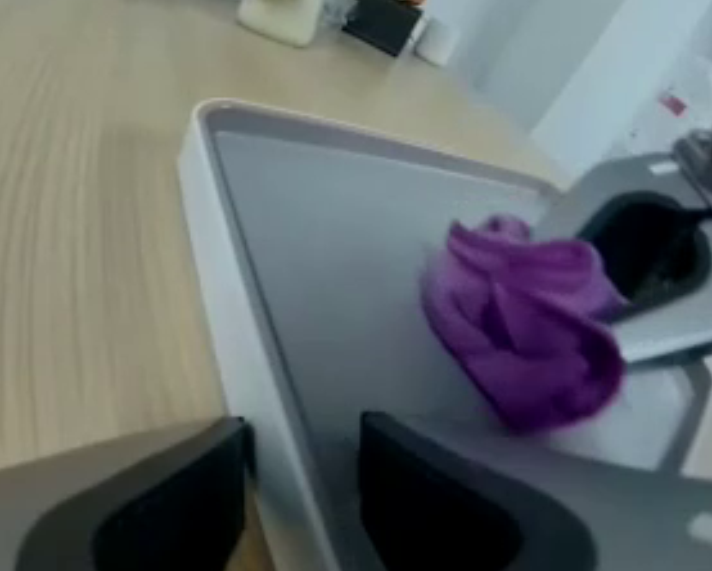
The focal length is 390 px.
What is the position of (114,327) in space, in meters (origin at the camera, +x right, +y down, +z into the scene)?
(-0.079, 0.016, 0.113)

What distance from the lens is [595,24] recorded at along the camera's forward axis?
2.842ft

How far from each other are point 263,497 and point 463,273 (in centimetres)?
10.4

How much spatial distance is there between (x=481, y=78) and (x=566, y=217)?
3.914ft

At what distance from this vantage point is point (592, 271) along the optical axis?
0.461 feet

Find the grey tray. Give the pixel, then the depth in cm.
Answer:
(327, 227), 18.5 cm

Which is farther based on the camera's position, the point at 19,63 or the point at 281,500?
the point at 19,63

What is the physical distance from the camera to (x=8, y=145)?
12.9 cm

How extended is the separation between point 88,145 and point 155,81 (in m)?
0.098

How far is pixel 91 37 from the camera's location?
22.2 cm

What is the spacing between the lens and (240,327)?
11.2 centimetres

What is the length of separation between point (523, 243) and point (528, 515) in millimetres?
116

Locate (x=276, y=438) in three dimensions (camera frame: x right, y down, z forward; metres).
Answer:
(-0.019, 0.039, 0.094)

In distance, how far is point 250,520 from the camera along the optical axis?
0.333 feet

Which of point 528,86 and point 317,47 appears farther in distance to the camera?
point 528,86

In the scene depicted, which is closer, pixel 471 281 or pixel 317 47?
pixel 471 281

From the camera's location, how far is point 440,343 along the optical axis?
0.566 ft

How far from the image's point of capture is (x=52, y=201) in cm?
12.7
